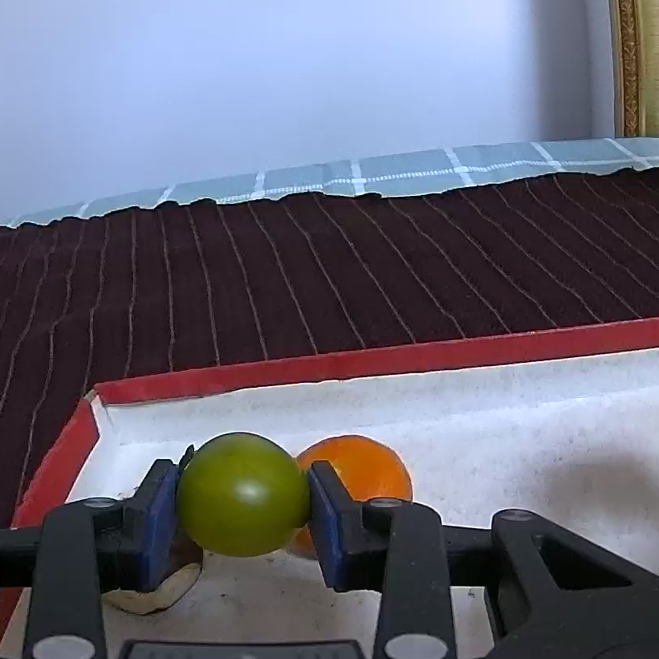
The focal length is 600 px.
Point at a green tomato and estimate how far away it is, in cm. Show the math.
Pixel: (245, 493)
Opposite edges: (243, 433), (243, 556)
Size in pixels = 556 - 433 = 123 px
Actual size ~ 2.9 cm
Depth = focal length * actual size / size in pixels = 600 * 2.9 / 123 = 14.1 cm
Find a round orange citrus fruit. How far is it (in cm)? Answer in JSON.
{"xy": [369, 468], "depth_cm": 18.5}
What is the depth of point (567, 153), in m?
0.486
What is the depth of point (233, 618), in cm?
18.1
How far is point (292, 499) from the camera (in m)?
0.132
